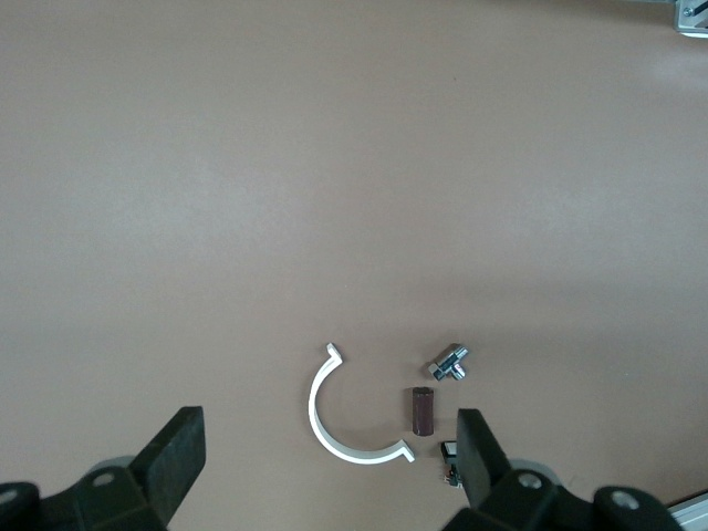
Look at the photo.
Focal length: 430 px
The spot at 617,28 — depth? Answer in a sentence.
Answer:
It's roughly 58.3 centimetres from the lens.
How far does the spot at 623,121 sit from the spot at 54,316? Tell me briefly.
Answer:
Approximately 83.3 centimetres.
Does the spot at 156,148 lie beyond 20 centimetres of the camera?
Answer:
yep
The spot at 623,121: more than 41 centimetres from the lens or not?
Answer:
yep
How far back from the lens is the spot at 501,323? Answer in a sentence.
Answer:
Its depth is about 60.6 centimetres.
